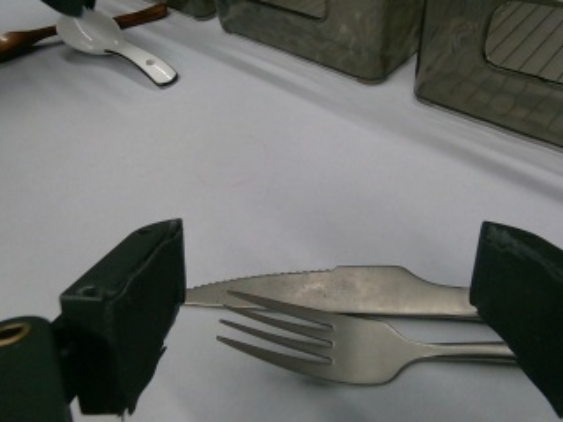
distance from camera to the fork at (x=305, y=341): 133 millimetres
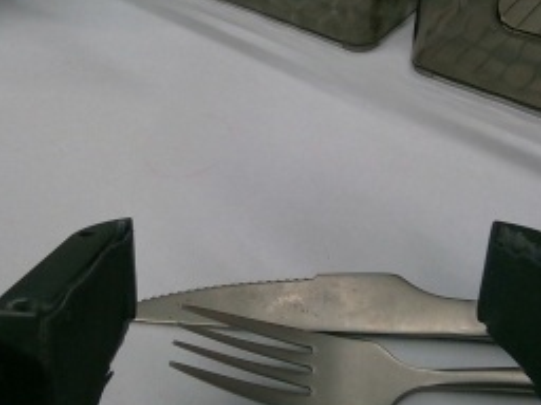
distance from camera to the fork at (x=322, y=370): 130 millimetres
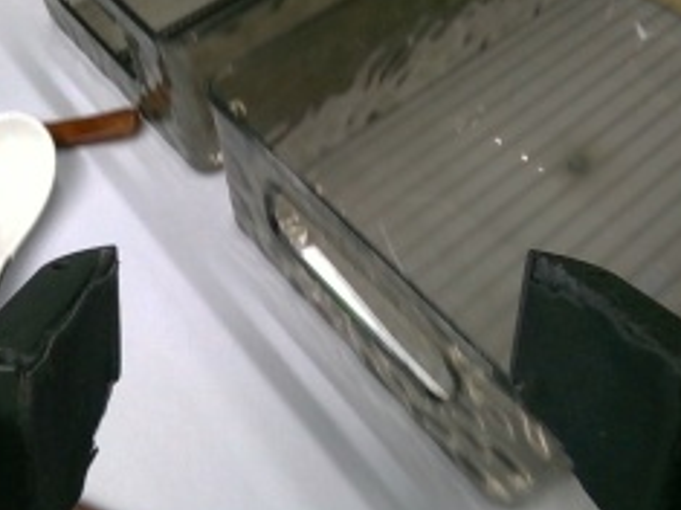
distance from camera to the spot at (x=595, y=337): 86 millimetres
